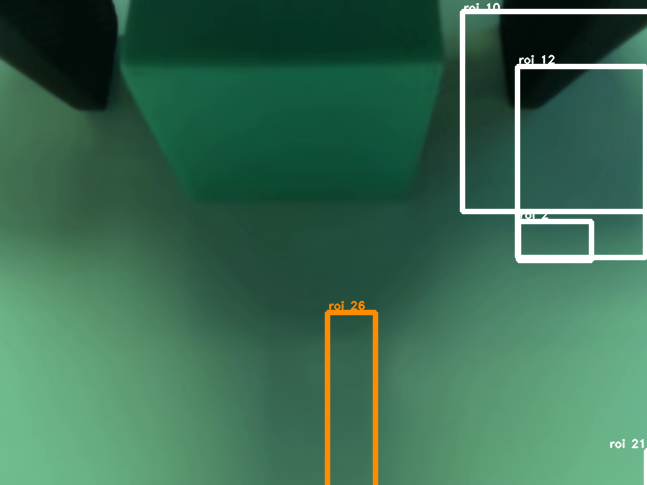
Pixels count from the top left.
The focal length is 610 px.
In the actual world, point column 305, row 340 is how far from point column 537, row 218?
5.5 cm
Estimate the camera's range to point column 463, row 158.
13.7 cm
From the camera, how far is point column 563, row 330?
12.2 cm
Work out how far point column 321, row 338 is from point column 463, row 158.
5.1 cm
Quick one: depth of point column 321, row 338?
12.4 cm
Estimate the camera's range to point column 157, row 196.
13.8 cm
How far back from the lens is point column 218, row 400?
12.0 cm
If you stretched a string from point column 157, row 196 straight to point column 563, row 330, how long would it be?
9.0 cm
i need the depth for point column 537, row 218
13.1 cm
